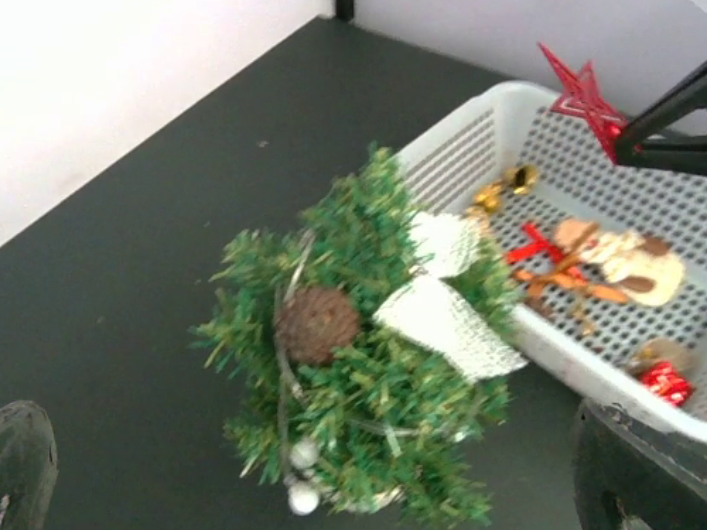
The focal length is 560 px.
How far off is the pine cone seen at (320, 320) from whoever took this picture?
Close to 25.8 centimeters.
How far off is the white bulb seen at (301, 493) from whoever took this picture?
Close to 28.9 centimeters.
What's the vertical misalignment between the gripper heading and the white bulb seen at (301, 493), seen in the wrist cam?
Approximately 17.2 centimeters down.
Relative to the gripper, how far over to the left or right is the white bulb seen at (301, 493)?
My estimate is 0.8 centimeters left.
Does the direction the gripper faces take it within 5.1 centimeters of the pine cone seen at (320, 320)?
Nope
